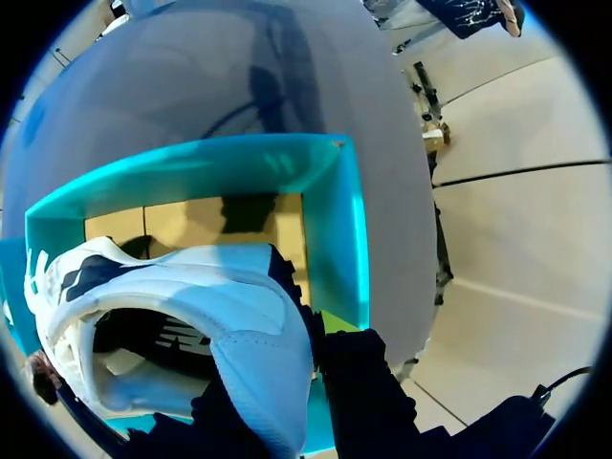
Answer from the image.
The 3D distance between the spot at x=438, y=177 and the spot at x=353, y=82 comes to 1.098 m.
The distance from the camera to the spot at x=438, y=177 comes out to 1.043 m.
From where the picture was taken, the spot at x=415, y=131 is about 0.294 m away.
For the spot at x=436, y=320 versus the spot at x=406, y=303, the deeper object is the spot at x=436, y=320.
From the viewpoint of this photo, the spot at x=353, y=82 is 0.266 m away.
As the crow flies, the spot at x=406, y=303 to the spot at x=175, y=187 is 0.362 m.
The direct distance between the spot at x=436, y=320 and the spot at x=333, y=194 works out to 1.527 m.
The spot at x=175, y=187 is at a depth of 0.158 m.
